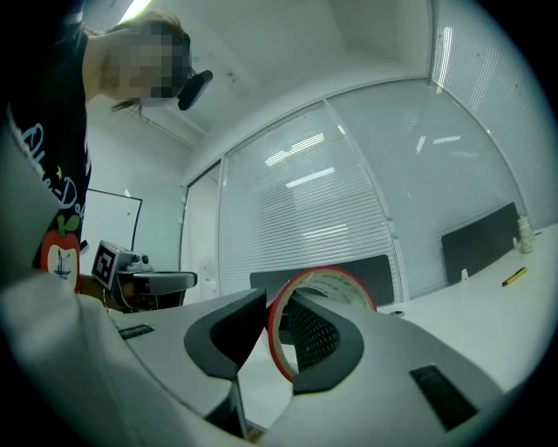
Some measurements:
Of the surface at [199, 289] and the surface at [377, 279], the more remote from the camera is the surface at [199, 289].
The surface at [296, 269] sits 69.8 centimetres from the camera.
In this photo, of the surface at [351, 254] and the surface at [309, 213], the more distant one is the surface at [309, 213].
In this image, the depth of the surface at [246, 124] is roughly 137.6 centimetres.
